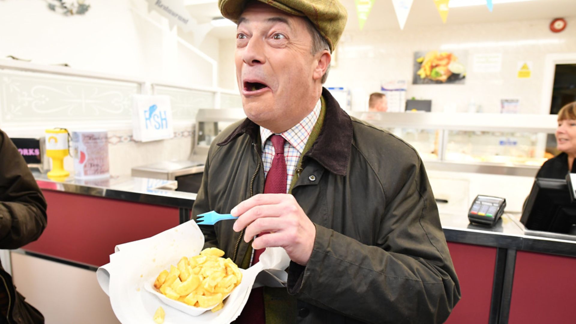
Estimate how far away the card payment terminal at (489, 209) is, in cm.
149.0
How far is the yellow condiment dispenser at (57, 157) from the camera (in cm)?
210.4
